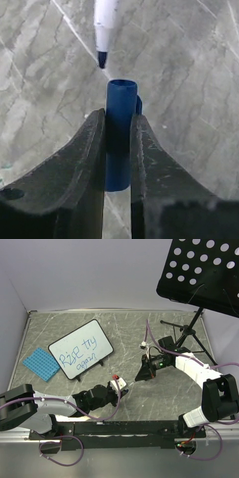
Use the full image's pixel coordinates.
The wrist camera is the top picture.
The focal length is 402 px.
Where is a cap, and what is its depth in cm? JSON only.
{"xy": [120, 98], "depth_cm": 14.1}
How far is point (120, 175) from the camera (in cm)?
14.9
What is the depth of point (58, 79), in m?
0.233
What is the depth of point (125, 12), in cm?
25.0
